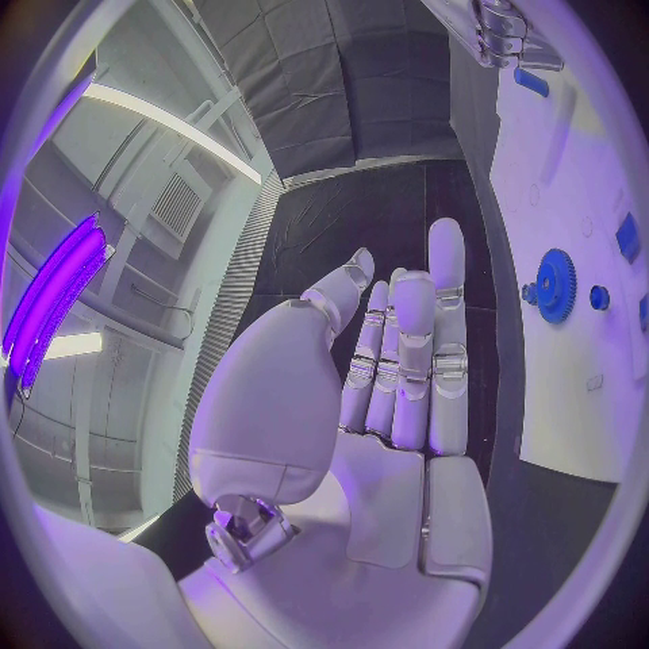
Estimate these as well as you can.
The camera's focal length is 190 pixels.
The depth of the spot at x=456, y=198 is 80.4cm.
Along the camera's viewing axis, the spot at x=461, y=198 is 79.4cm out.
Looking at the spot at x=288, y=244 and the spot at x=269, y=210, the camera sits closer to the spot at x=288, y=244.
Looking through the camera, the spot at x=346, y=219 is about 98.8cm away.
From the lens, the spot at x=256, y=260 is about 118.1cm away.
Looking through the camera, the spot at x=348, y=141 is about 100.5cm away.
